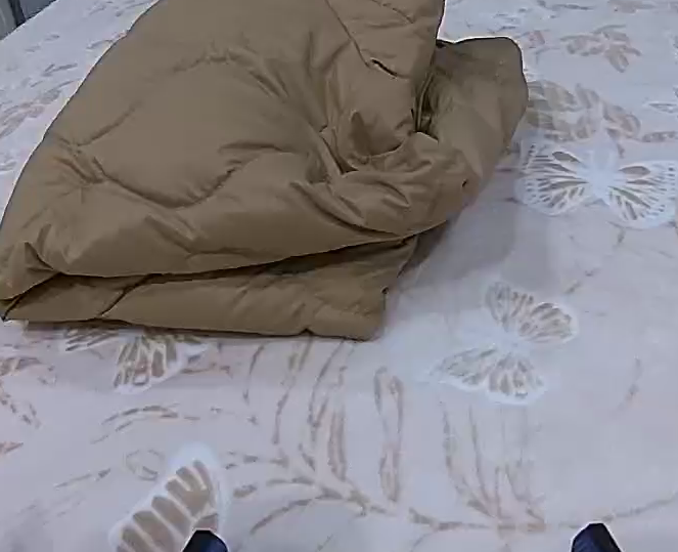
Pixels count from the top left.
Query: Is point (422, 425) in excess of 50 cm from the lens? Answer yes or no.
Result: no
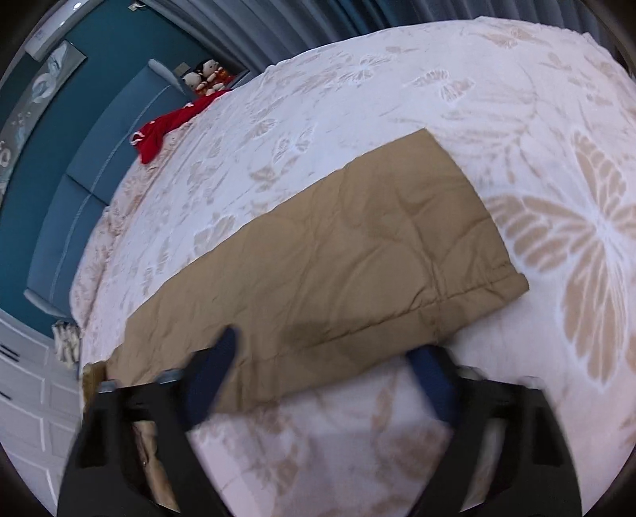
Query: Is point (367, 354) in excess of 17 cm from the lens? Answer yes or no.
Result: no
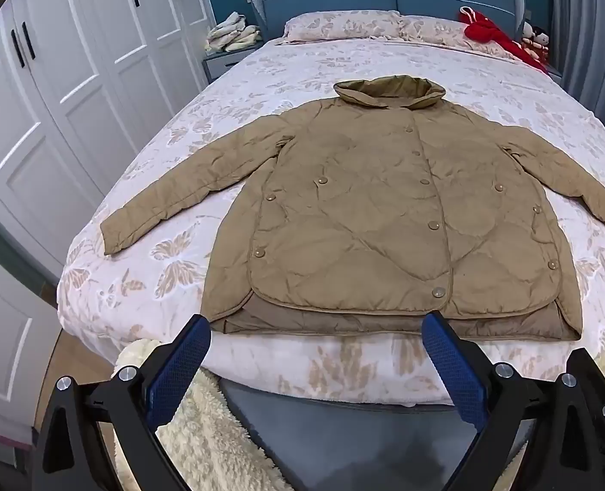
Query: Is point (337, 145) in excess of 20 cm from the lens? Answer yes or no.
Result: yes
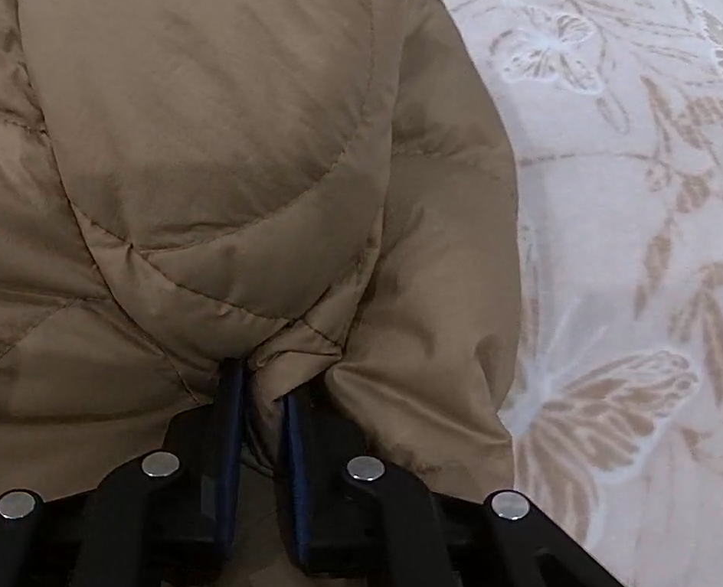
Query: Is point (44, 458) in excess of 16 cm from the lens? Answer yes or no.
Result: no
